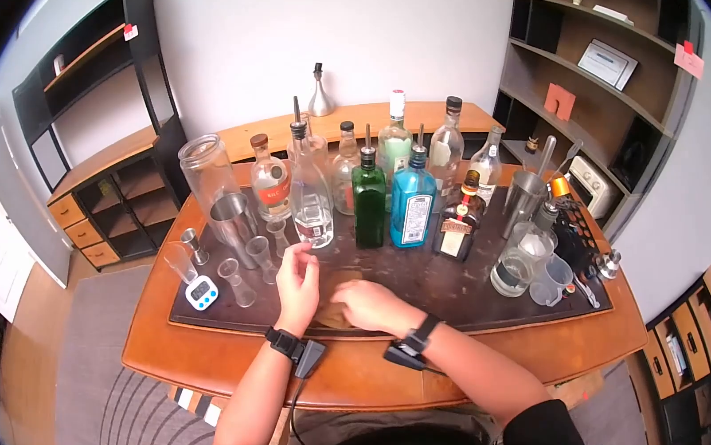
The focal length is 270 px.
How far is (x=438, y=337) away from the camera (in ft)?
1.16

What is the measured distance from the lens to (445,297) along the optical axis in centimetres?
51.9

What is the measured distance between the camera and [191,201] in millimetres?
746

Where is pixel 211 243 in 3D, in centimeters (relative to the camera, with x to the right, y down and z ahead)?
(-38.4, 4.8, 65.6)

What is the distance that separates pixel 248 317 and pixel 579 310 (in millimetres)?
768

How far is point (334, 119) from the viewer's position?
149.2cm

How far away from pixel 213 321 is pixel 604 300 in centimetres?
93.9

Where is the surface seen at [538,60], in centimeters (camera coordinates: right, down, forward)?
(119.5, -113.8, 128.6)

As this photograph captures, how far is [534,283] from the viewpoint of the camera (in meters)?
0.51

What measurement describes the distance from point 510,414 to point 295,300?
0.37 metres

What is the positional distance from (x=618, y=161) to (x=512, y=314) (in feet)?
3.33

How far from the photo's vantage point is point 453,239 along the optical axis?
1.770ft

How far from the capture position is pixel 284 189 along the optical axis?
0.62 m

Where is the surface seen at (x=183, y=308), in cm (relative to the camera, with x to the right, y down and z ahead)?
(-39.3, 18.4, 50.8)

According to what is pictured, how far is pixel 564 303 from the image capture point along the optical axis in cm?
47.4

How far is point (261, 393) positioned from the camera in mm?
332

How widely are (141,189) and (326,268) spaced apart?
4.867 ft

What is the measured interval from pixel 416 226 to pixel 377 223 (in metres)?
0.08
